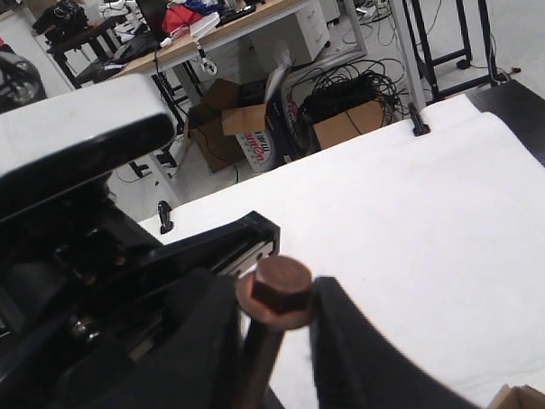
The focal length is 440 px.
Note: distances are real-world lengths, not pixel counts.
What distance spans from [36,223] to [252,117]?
1.88m

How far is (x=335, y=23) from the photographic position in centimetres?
347.3

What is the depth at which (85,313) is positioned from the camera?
161 millimetres

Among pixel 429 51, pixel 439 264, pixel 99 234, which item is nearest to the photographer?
pixel 99 234

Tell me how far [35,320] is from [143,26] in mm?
2180

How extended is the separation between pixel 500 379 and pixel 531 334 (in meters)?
0.05

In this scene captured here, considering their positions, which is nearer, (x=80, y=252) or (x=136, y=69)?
(x=80, y=252)

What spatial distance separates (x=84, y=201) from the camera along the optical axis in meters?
0.17

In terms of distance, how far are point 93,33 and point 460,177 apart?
2.25 metres

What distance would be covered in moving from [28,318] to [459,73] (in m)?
2.37

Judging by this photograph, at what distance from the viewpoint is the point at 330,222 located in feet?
1.79

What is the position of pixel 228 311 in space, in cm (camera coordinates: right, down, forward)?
(-0.9, 2.3, 9.7)

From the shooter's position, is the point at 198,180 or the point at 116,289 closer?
the point at 116,289

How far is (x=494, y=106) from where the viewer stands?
1.945ft

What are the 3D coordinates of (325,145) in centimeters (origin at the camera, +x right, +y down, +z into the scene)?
(23.9, -26.6, 199.3)

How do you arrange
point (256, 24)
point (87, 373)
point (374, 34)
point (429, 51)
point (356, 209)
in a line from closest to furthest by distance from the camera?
point (87, 373) → point (356, 209) → point (256, 24) → point (429, 51) → point (374, 34)

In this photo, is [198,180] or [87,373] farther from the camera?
[198,180]

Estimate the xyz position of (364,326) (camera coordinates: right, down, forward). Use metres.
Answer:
(0.019, 0.025, 0.092)

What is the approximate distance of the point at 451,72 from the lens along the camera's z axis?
2.23 m

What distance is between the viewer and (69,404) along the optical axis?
146 mm

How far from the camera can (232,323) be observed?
99mm

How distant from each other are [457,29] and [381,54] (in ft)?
1.47

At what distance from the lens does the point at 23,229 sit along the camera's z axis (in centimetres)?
15.7
